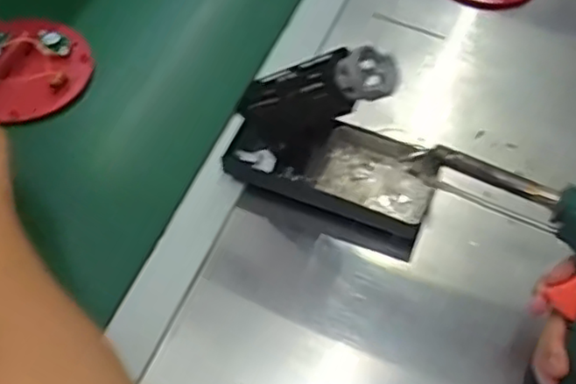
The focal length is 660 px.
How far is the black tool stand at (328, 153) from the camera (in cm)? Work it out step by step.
Edge pixels: (239, 101), (434, 192)
Real size ≈ 16.0 cm
Size in pixels = sqrt((434 - 239)^2 + (192 - 101)^2) = 215 px
Distance = focal length * real size / size in pixels = 660 * 16.0 / 215 = 49.1 cm
